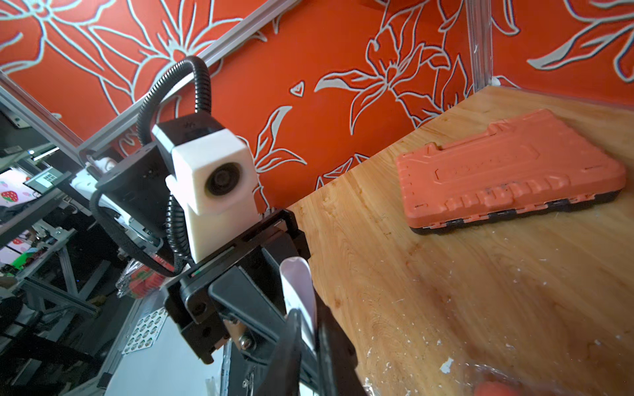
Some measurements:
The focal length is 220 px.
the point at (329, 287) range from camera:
44 centimetres.
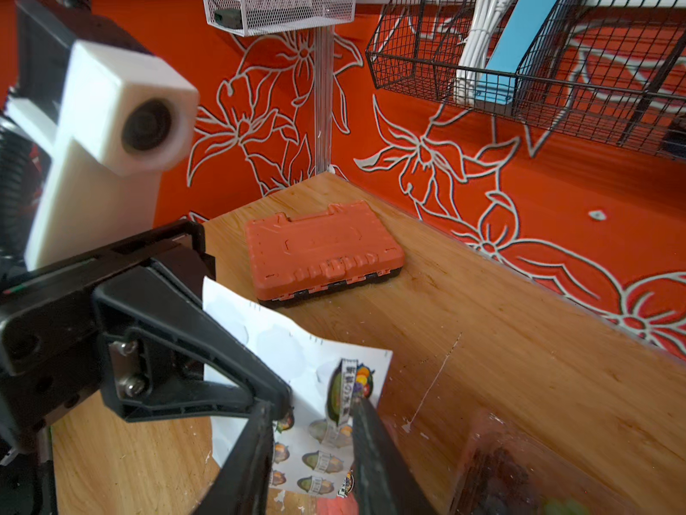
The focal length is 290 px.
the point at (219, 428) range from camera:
14 centimetres.
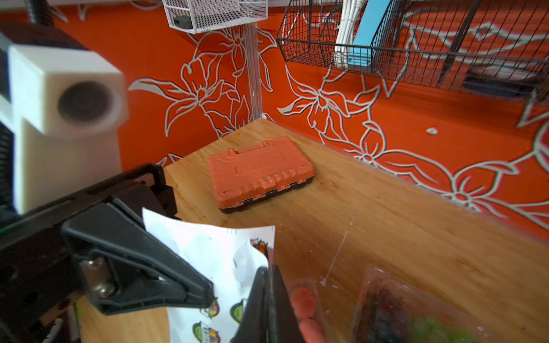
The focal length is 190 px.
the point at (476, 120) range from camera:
42 centimetres.
